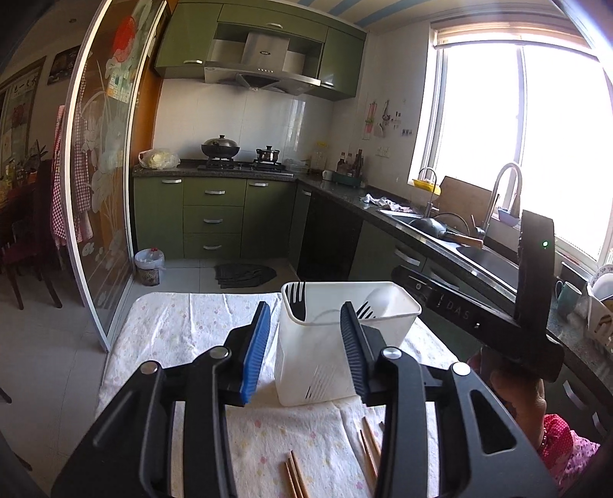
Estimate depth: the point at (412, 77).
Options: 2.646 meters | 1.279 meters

1.279 meters

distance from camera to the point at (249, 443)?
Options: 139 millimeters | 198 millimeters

198 millimeters

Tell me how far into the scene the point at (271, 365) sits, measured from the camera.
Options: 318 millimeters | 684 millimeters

318 millimeters

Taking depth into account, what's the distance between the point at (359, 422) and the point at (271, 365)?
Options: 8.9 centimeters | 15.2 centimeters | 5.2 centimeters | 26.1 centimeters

15.2 centimeters

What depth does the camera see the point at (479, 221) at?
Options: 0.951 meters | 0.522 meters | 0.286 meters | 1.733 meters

0.951 meters

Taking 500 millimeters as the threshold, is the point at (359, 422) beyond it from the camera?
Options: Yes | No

No

